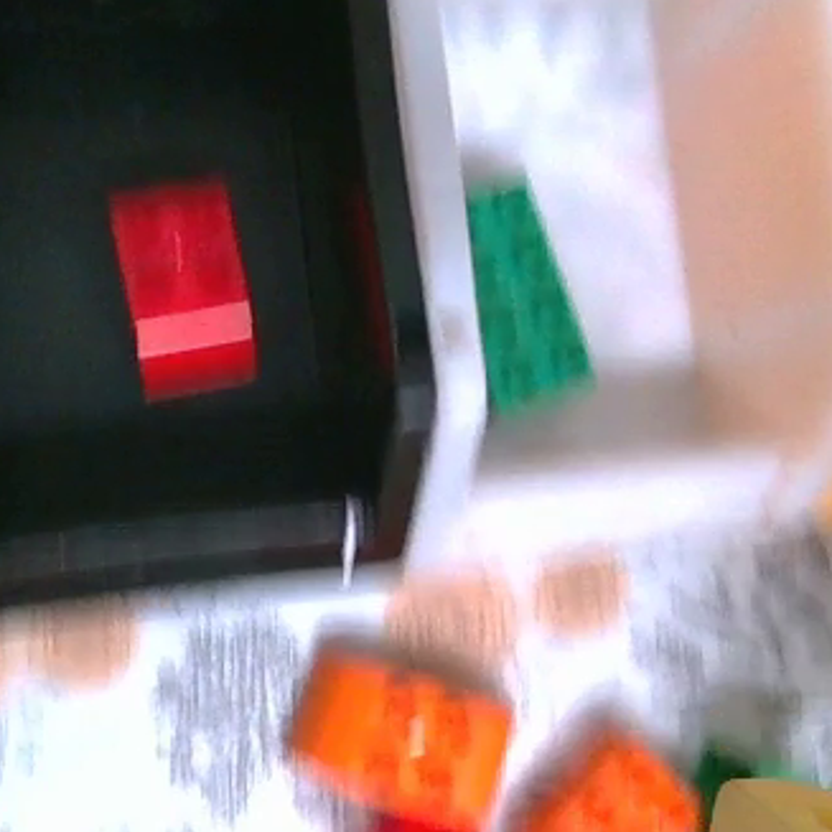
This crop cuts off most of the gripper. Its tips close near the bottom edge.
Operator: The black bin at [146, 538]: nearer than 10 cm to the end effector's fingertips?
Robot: no
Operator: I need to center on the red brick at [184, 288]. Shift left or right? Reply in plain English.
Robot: To center on the red brick at [184, 288], the arm must translate left.
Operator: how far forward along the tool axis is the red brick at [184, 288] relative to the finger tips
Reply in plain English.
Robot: Counting only the direction the gripper points, the red brick at [184, 288] is ahead of the jaw tips by 0.184 m.
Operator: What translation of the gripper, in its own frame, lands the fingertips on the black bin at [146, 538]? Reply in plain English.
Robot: The TCP reaches the black bin at [146, 538] after a tool-frame translation of 0.046 m left, 0.045 m down and 0.134 m forward.
